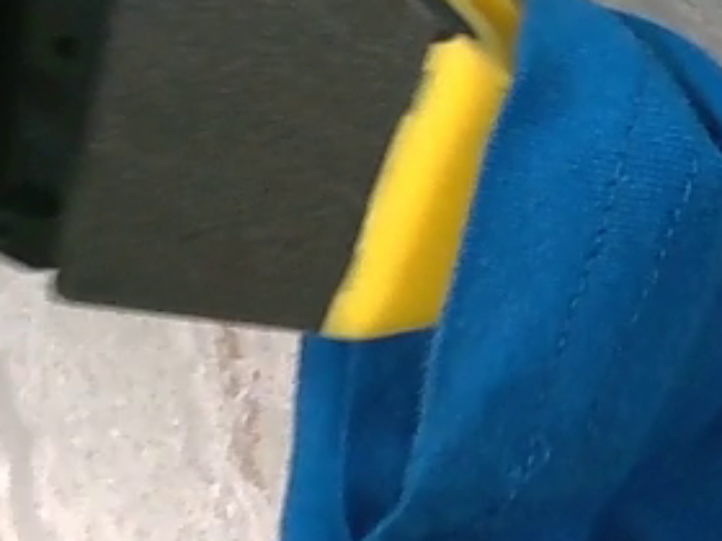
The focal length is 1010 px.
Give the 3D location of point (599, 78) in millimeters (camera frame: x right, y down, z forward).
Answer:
(23, -18, 98)

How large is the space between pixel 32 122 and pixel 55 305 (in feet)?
1.057

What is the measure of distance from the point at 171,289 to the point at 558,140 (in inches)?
1.78

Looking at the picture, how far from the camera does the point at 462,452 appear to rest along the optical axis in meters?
0.102

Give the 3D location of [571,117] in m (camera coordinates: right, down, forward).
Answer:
(0.020, -0.014, 0.096)

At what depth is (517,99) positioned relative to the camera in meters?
0.095

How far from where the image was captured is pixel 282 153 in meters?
0.101

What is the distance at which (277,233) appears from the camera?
0.345 feet

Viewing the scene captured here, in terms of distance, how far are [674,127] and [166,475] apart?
0.997 ft

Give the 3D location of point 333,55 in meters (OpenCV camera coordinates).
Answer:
(-0.002, -0.020, 0.095)

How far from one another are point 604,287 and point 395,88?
27mm

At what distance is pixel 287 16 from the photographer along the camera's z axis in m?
0.095

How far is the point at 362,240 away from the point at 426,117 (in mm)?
15

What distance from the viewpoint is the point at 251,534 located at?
0.345 metres

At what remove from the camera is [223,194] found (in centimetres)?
10.5

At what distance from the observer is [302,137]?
0.100 metres

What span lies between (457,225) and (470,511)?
32 millimetres

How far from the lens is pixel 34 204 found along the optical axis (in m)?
0.123
